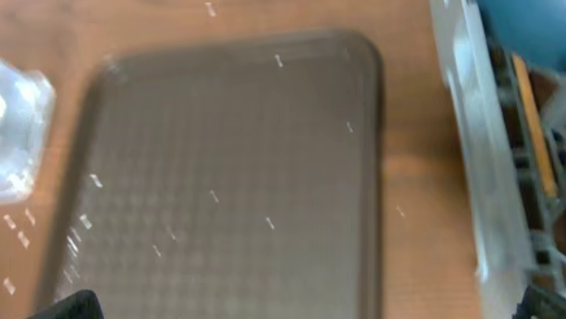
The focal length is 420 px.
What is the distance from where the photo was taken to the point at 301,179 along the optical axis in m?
0.353

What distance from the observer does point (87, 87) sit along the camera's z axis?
45.6 centimetres

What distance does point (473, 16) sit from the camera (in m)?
0.249

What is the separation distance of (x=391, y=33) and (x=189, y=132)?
0.208 meters

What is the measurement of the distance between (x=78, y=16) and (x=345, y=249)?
42.7cm

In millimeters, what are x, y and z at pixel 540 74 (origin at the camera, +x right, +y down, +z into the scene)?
(196, -64, 310)

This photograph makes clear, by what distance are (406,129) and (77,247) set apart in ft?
1.038

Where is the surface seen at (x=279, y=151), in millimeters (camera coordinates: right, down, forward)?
(-3, -7, 369)

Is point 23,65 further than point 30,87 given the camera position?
Yes

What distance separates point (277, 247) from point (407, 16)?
0.236 m

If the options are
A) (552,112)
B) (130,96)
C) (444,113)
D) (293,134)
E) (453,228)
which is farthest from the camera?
(130,96)

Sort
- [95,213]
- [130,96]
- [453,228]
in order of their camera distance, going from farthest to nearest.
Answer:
[130,96]
[95,213]
[453,228]

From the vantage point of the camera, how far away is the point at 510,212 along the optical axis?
8.07 inches

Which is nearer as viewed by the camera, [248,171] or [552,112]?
[552,112]

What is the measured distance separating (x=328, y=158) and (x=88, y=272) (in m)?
0.239

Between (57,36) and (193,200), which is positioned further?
(57,36)

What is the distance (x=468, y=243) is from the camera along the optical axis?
11.76 inches

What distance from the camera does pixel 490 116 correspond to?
22.6 centimetres

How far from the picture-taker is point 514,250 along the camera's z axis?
19.8 centimetres

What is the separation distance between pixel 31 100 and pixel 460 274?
0.458m

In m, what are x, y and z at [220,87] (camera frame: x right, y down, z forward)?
(-0.060, -0.069, 0.412)

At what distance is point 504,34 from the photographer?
27.8 cm

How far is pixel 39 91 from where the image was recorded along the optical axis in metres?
0.474
